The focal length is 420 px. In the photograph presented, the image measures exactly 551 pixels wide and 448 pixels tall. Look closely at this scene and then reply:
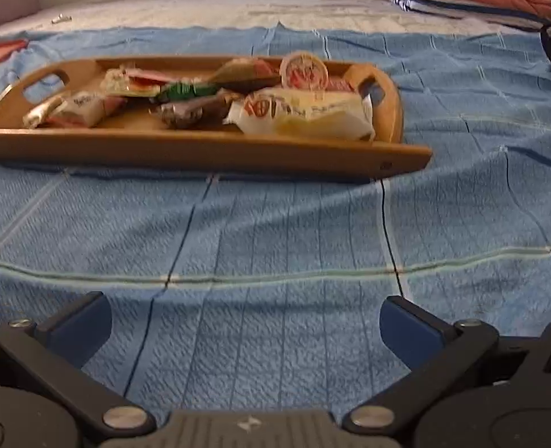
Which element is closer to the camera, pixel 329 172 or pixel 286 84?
pixel 329 172

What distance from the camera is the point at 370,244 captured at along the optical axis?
21.6 cm

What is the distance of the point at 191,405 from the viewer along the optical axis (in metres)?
0.14

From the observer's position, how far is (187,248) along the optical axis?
0.694ft

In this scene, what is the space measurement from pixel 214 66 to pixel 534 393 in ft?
1.60

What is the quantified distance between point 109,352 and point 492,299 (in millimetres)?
172

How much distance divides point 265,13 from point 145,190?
36.25 inches

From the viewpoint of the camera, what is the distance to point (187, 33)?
71.6 cm

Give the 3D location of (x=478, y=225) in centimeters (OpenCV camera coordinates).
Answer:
(12.2, 0.3, 23.5)

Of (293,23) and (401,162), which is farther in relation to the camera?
(293,23)

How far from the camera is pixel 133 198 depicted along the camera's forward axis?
0.822 feet

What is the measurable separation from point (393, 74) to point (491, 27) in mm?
836

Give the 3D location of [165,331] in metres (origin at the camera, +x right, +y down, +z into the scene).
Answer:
(-0.045, 0.045, 0.167)

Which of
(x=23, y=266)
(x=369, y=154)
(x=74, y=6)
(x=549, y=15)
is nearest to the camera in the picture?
(x=23, y=266)

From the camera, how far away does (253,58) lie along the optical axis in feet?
1.24

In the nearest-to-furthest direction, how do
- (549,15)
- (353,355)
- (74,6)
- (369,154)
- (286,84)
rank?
(353,355)
(369,154)
(286,84)
(549,15)
(74,6)

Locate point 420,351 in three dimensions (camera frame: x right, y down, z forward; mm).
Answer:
(39, 34, 105)

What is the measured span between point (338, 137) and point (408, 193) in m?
0.07

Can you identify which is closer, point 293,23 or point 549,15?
point 293,23

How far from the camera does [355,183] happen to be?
27.6cm

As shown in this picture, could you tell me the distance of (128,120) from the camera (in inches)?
13.49

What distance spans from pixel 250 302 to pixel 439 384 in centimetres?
12.1

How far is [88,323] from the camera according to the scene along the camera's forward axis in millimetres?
107
